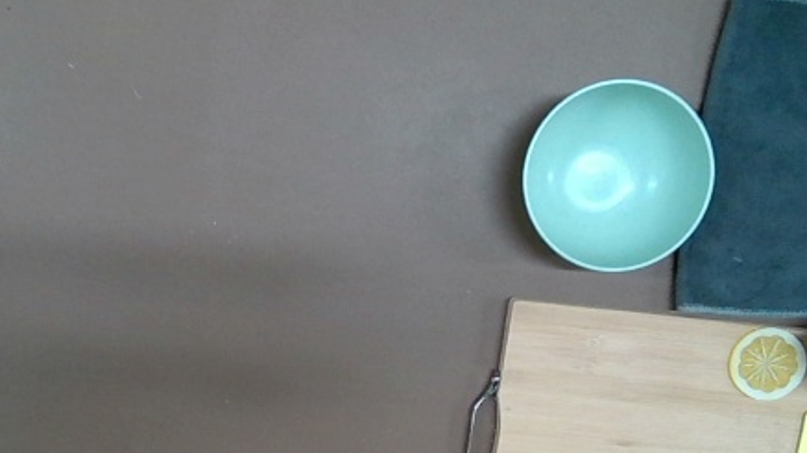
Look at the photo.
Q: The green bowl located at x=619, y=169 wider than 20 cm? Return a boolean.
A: false
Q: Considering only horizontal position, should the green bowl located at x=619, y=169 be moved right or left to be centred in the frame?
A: left
